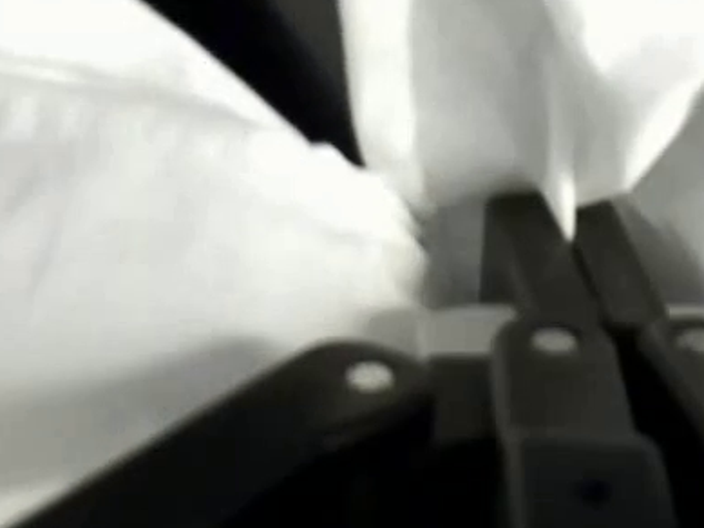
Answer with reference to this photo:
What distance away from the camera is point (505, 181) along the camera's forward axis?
167 millimetres

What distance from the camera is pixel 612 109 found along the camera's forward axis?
162 mm

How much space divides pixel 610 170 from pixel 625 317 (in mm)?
30

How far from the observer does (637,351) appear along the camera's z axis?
0.131m

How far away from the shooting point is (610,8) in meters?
0.162

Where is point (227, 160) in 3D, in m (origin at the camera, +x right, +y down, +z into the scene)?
(-0.016, -0.014, 0.171)

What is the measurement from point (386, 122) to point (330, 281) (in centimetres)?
2.2

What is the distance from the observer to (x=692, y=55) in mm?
164

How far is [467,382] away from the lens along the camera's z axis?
0.432 ft

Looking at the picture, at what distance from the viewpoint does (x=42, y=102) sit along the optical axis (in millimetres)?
168

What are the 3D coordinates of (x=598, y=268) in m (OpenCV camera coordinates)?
(0.027, 0.000, 0.149)

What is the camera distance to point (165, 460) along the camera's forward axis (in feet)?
0.361

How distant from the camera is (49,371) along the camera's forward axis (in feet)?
0.533

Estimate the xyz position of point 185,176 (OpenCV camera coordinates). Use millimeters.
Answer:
(-21, -11, 169)
